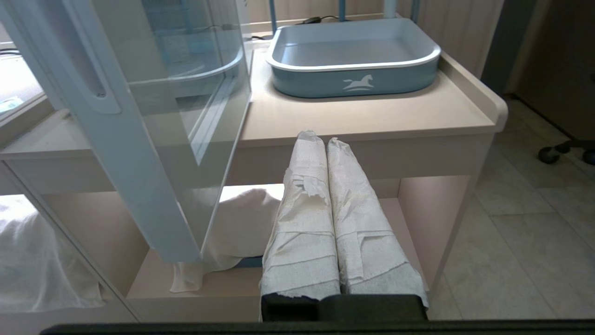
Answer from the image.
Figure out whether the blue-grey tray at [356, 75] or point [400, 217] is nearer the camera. The blue-grey tray at [356, 75].
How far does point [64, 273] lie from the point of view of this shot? 81.0 centimetres.
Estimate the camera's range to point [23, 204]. 84.9 centimetres.
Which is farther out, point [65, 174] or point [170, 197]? Point [65, 174].
